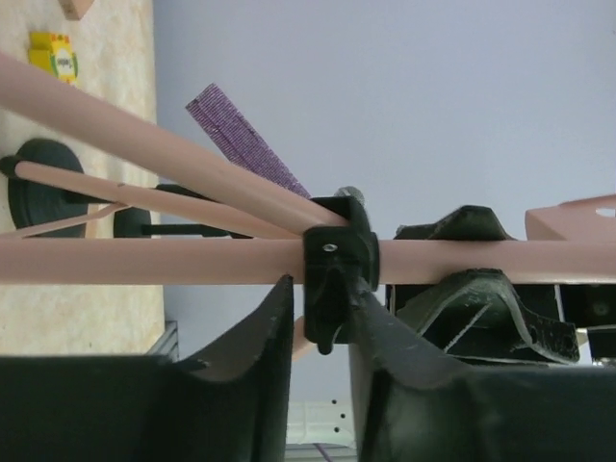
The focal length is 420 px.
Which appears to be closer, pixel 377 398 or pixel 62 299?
pixel 377 398

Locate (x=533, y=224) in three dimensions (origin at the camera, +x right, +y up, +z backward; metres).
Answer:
(0.194, 0.005, -0.350)

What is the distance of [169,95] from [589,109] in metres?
0.854

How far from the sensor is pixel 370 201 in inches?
33.47

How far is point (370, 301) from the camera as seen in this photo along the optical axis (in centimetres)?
11.5

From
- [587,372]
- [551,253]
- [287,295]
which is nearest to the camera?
[587,372]

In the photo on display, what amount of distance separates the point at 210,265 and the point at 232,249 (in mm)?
11

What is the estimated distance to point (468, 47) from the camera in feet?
2.679

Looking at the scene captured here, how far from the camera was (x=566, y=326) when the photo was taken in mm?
230

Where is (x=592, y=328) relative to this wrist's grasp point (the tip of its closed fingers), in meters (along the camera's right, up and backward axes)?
(0.168, -0.040, -0.095)

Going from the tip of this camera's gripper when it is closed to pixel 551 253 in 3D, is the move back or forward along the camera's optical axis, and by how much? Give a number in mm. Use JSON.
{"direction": "forward", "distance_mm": 25}

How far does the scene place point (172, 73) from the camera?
806 mm

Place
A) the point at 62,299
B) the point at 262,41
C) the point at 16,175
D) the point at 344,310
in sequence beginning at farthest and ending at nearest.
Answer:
the point at 262,41, the point at 62,299, the point at 16,175, the point at 344,310

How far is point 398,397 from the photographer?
5.9 cm

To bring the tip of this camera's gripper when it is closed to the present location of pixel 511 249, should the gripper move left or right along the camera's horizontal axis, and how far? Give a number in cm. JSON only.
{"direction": "right", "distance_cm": 8.2}

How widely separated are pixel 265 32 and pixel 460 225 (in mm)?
753

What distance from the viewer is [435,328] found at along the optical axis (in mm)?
202

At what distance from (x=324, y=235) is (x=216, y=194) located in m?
0.040

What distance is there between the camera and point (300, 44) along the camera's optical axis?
80.7cm

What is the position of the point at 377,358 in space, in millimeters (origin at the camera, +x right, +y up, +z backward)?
(13, -24, -79)

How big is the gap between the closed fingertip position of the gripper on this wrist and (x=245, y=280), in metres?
0.036

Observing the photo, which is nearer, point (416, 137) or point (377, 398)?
point (377, 398)

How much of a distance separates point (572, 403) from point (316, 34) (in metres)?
0.870

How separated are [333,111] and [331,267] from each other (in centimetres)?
72.4

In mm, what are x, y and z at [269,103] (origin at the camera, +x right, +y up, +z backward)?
(-75, 251, -820)

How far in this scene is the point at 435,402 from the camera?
4.6cm

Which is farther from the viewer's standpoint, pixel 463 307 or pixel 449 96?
pixel 449 96
